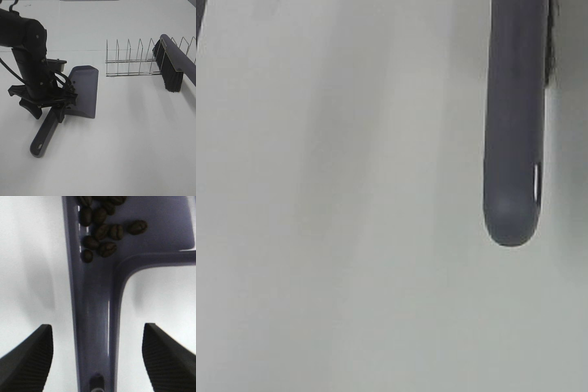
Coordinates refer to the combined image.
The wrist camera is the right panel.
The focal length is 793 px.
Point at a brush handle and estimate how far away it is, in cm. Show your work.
Position in the image: (513, 126)
Opposite edges: (487, 118), (544, 121)
Span in pixels = sqrt((544 - 487)^2 + (121 - 118)^2) = 57 px
Real span ≈ 2.3 cm
Depth = focal length * real span / span in pixels = 793 * 2.3 / 57 = 32.0 cm
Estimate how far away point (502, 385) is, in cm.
41.3
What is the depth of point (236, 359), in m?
0.429
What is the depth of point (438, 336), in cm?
42.2
